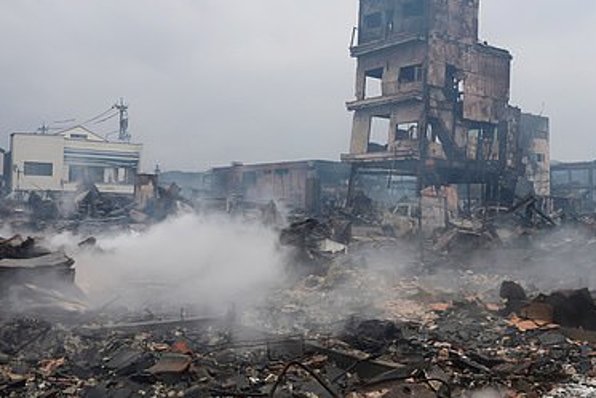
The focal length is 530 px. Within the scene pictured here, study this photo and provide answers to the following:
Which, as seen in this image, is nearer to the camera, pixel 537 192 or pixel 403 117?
pixel 403 117

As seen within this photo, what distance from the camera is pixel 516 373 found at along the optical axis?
6.27 m

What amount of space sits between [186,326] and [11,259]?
398 centimetres

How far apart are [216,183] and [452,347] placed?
42.2 meters

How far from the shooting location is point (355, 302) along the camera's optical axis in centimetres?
1114

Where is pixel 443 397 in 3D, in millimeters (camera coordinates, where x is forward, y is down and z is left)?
(5670, 2120, -1575)

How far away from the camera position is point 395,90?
89.4ft

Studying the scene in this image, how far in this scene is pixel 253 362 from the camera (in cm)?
696

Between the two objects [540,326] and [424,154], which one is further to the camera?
[424,154]

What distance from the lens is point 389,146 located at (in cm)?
2696

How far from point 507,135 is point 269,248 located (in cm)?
1795

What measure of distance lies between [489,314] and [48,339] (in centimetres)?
720

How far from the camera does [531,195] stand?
2095 cm

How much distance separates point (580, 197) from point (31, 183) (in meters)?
46.0

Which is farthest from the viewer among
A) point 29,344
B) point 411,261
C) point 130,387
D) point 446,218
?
point 446,218

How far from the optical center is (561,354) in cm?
718

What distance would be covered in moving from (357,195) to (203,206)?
8322 millimetres

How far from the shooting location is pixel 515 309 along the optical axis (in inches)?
372

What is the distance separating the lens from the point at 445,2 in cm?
2597

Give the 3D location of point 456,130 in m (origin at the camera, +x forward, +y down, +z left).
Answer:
(26.80, -3.60, -8.32)

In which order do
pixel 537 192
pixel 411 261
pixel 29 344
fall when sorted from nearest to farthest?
pixel 29 344 → pixel 411 261 → pixel 537 192

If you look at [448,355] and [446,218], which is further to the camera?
[446,218]

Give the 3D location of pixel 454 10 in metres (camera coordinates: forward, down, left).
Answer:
(26.27, -9.84, -8.17)
